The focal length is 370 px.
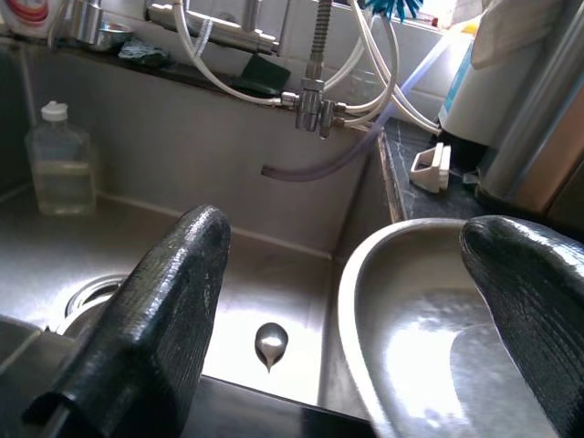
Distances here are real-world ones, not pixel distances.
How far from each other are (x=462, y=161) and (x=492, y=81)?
9.0 centimetres

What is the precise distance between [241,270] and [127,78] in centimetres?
32.7

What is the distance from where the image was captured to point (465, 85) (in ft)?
1.31

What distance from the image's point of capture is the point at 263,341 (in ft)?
1.48

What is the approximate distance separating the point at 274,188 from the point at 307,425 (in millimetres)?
466

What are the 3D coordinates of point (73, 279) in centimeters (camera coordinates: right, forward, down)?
(-29.4, 48.0, 8.7)

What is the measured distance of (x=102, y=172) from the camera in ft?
1.99

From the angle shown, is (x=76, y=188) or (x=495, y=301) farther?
(x=76, y=188)

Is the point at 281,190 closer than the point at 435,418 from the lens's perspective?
No

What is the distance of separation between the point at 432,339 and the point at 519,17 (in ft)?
1.11

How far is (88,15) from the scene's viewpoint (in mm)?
326

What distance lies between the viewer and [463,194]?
1.146ft

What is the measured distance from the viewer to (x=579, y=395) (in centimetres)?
6.4

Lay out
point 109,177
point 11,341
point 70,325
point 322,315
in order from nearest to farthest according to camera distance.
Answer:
point 11,341 → point 70,325 → point 322,315 → point 109,177

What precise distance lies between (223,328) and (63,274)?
230 mm

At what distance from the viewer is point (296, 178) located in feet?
1.83

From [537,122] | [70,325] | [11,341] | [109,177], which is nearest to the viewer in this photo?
[11,341]

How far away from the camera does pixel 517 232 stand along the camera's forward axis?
0.275 feet

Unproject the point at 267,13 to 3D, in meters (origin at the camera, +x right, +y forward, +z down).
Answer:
(-0.036, 0.485, -0.270)

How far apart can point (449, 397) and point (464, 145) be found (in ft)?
1.16

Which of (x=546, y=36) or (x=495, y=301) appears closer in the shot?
(x=495, y=301)

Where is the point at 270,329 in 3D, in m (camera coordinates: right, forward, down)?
(-0.031, 0.469, 0.149)

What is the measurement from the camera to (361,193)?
0.47 meters
